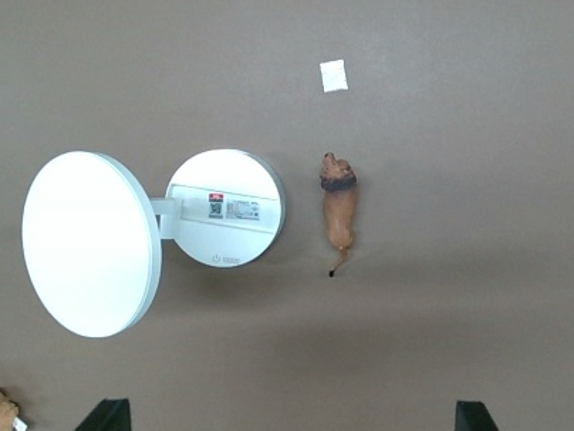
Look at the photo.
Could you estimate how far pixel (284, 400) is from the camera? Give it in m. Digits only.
0.60
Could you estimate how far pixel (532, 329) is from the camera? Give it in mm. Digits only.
554
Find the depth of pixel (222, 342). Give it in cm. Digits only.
60
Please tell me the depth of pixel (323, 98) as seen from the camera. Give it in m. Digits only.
0.56
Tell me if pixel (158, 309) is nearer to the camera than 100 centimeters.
yep
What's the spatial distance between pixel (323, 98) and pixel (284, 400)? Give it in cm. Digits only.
32
